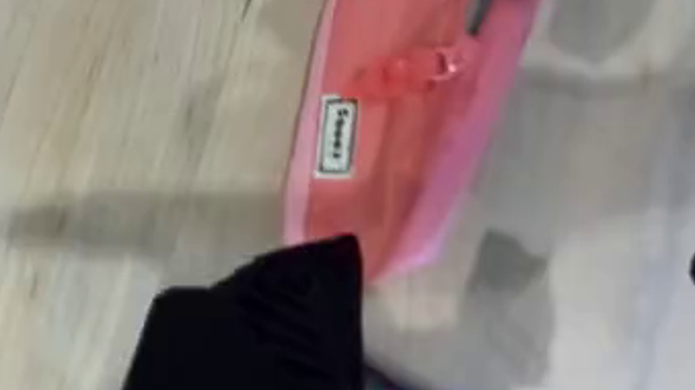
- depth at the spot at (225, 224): 358 millimeters
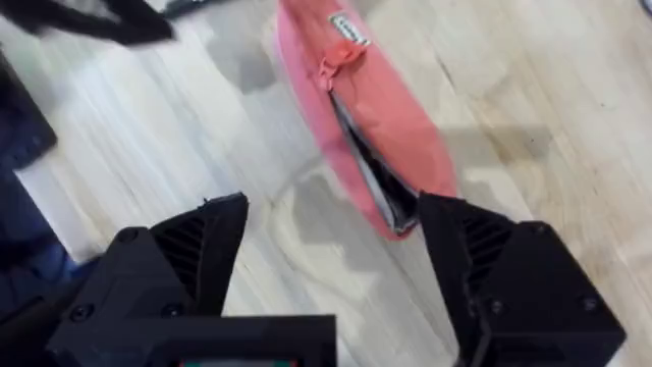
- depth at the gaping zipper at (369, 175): 277 millimeters
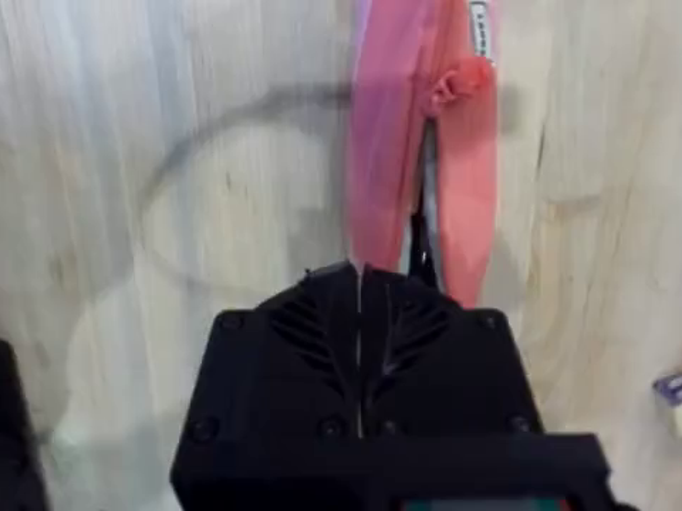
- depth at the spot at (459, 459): 113 millimeters
